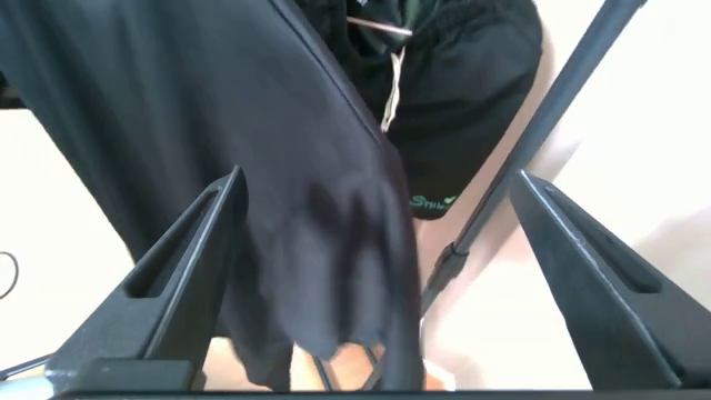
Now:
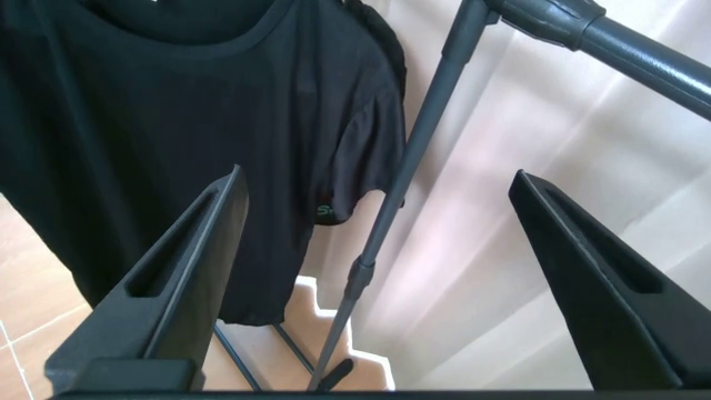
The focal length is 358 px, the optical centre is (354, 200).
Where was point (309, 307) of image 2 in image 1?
hidden
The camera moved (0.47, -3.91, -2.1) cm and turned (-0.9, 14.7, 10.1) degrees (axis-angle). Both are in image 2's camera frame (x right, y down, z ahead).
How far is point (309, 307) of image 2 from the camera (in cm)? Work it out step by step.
Same point in image 1: hidden, so can't triangulate
Estimated depth ≈ 125.1 cm
